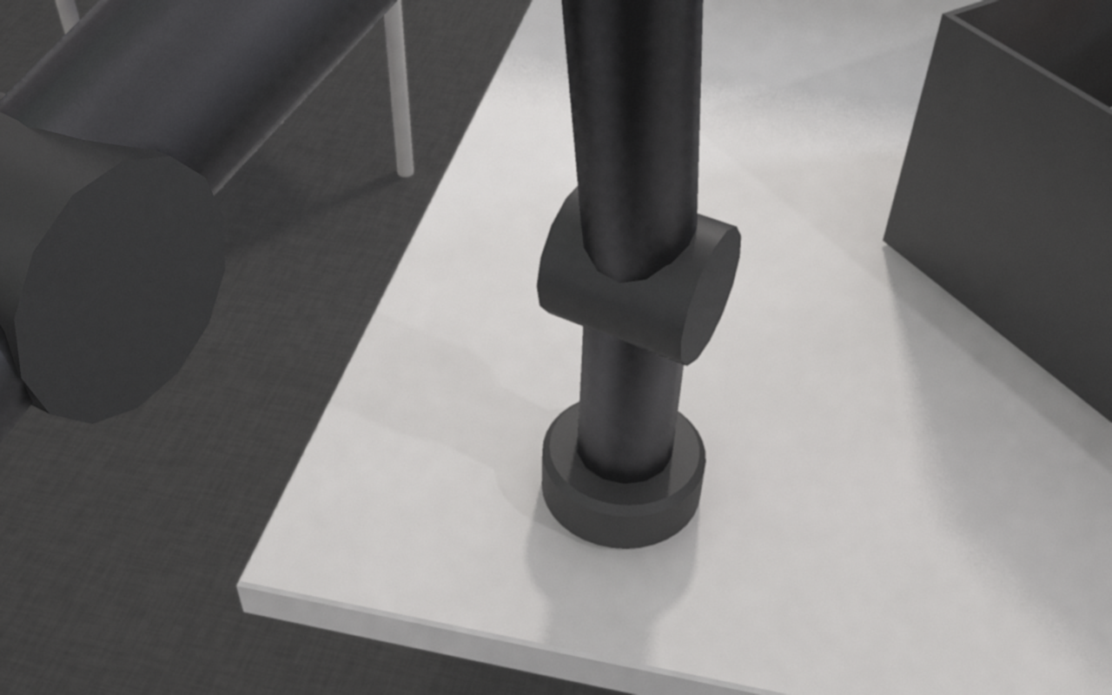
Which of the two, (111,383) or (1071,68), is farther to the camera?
(1071,68)

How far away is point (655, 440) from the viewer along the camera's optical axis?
0.601 m

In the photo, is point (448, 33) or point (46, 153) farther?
point (448, 33)

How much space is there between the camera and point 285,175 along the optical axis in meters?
2.091

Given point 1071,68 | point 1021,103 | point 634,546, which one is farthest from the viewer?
point 1071,68

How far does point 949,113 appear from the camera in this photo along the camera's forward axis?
727 millimetres

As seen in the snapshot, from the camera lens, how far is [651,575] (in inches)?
24.38

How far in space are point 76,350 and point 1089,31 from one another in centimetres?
72.4

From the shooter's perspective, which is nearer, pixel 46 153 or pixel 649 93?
pixel 46 153

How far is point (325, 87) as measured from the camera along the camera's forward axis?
2.302m

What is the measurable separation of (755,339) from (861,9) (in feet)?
1.498

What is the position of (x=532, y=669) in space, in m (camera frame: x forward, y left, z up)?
(0.603, 0.012, -0.162)

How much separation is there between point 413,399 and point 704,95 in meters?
0.398

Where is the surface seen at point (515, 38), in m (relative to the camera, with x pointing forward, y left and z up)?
(1.018, 0.034, 0.263)

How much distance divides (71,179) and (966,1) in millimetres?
990

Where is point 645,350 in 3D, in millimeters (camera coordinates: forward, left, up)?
(552, -41, -1)

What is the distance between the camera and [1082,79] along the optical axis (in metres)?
0.822

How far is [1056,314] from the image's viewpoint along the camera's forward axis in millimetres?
708

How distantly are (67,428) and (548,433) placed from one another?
3.969ft

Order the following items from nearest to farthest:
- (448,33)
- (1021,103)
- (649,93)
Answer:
(649,93) → (1021,103) → (448,33)

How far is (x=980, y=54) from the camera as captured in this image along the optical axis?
0.690m

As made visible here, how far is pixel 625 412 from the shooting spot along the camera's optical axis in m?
0.582

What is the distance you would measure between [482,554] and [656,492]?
9.7 cm
